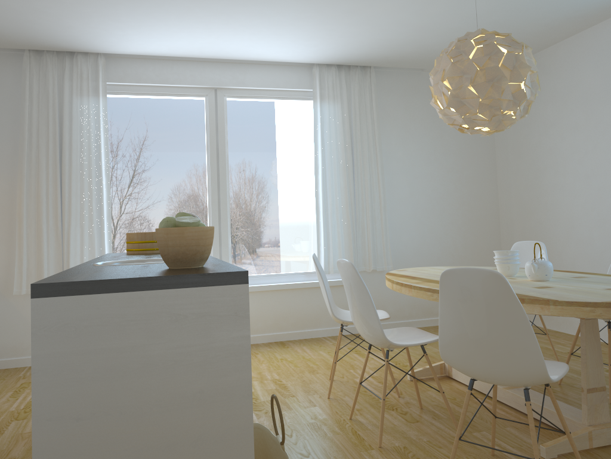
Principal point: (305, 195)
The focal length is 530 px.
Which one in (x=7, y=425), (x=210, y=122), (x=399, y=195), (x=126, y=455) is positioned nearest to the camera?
(x=126, y=455)

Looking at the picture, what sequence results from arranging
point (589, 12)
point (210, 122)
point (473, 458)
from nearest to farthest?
point (473, 458) → point (589, 12) → point (210, 122)

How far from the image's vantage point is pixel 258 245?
5.18 meters

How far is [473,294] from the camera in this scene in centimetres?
197

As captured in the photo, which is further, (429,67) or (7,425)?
(429,67)

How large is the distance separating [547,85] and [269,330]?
3.56 metres

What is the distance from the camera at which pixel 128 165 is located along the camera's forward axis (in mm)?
4897

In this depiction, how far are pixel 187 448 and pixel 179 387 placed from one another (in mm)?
176

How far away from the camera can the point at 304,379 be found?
3.75 m

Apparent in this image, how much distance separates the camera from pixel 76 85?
467cm

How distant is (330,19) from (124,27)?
5.33 ft

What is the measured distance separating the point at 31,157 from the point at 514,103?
12.7 ft

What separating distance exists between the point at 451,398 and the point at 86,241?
10.5ft

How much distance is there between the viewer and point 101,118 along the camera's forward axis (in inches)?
185

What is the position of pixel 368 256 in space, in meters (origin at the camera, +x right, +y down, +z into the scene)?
(0.63, 0.60, 5.27)

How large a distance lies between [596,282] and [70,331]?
252 cm

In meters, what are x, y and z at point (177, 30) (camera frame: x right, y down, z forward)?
(-1.03, -1.34, 4.26)

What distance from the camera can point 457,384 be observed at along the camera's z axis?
350cm

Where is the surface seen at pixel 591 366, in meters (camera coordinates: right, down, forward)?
(1.35, 0.80, 2.50)

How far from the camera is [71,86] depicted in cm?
468

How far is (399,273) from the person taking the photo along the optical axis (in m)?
3.73

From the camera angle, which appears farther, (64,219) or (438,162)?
(438,162)

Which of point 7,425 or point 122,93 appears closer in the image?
point 7,425
